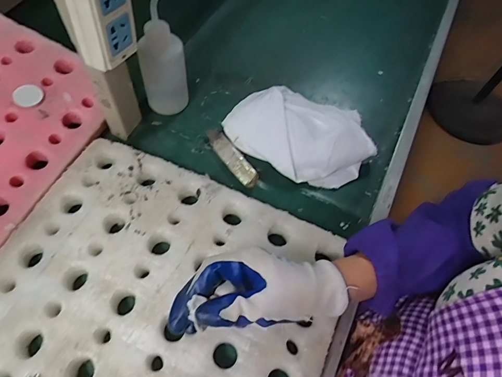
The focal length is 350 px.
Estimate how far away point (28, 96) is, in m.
0.463
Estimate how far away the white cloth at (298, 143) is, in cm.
51.2
